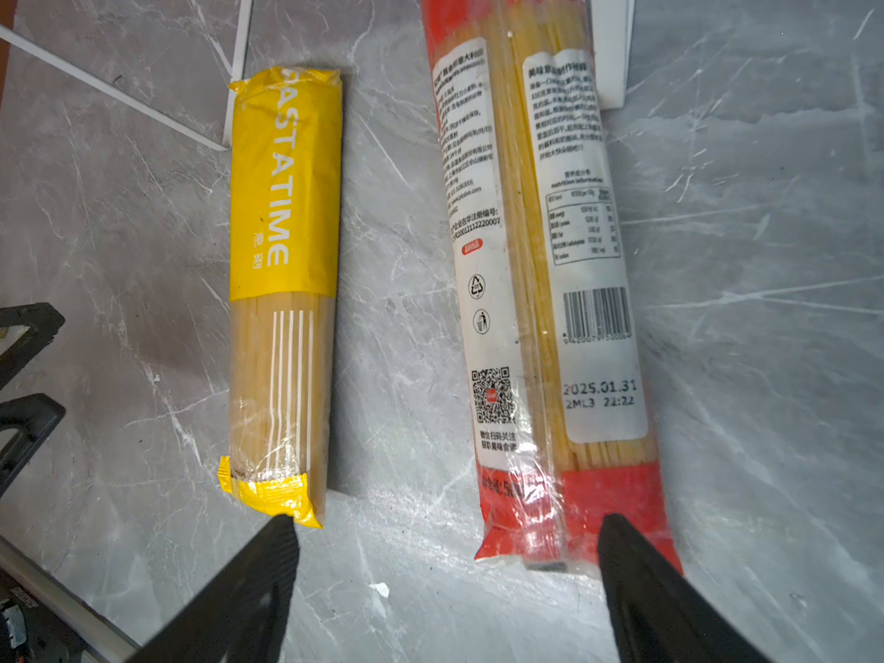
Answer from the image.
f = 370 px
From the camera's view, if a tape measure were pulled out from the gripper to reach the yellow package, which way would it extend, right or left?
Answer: Left
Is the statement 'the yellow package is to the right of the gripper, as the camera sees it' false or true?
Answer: False
